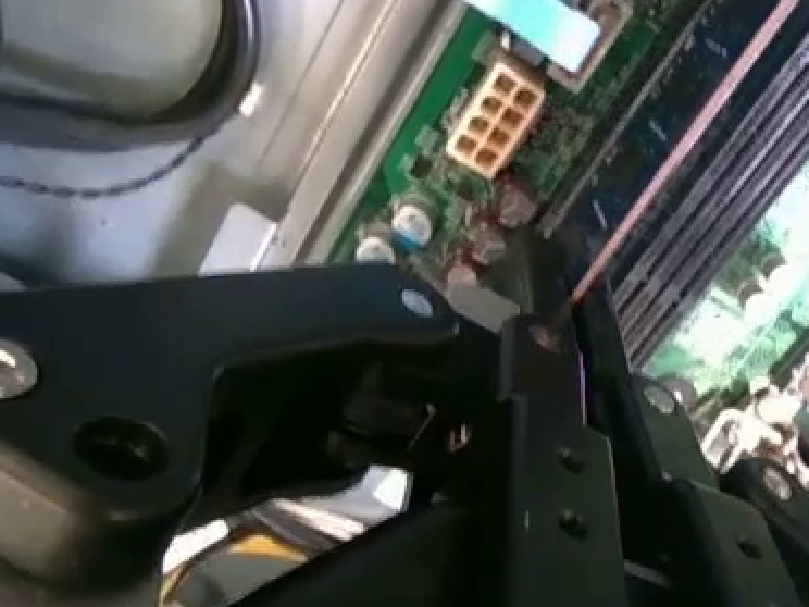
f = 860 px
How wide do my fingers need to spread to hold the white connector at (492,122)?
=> around 0.5 in
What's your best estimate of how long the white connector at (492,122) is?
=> around 0.8 in
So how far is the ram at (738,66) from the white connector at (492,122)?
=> around 1.7 in
